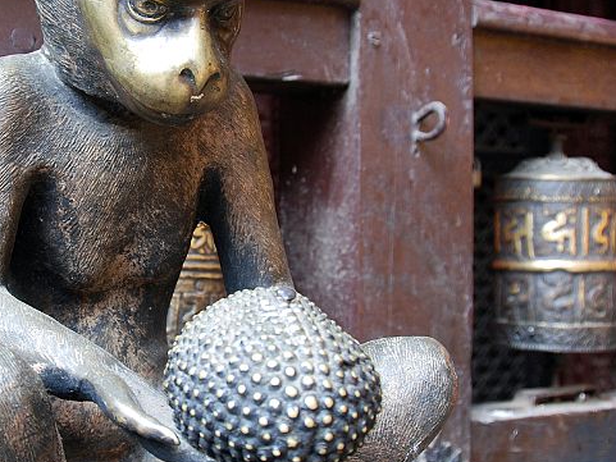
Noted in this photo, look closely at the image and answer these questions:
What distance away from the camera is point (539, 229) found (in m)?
2.36

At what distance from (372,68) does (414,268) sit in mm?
355

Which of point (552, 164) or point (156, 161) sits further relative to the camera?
point (552, 164)

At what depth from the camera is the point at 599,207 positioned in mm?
2386

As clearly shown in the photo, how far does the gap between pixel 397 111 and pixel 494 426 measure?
0.63 m

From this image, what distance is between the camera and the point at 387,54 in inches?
78.6

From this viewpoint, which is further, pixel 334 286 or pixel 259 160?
pixel 334 286

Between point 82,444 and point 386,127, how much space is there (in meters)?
0.87

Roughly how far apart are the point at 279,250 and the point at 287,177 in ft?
2.02

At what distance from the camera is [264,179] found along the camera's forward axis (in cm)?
149

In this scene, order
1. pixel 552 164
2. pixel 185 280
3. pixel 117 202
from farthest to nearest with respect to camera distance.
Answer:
pixel 552 164
pixel 185 280
pixel 117 202

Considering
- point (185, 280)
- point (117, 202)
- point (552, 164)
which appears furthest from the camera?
point (552, 164)

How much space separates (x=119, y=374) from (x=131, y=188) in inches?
10.6

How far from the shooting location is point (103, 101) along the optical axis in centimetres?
133

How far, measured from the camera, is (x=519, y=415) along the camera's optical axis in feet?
7.39

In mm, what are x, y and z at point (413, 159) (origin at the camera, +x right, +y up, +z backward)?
(179, 125, -2033)

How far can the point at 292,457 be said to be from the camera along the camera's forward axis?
1063 millimetres

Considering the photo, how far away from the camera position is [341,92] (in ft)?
6.49

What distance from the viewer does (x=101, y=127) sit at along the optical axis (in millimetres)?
1338

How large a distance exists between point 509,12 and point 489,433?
775mm

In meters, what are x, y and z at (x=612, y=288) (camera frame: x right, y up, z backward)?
(0.60, -0.11, -2.41)

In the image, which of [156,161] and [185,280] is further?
[185,280]

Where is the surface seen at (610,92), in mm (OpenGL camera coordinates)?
(591, 275, -2371)
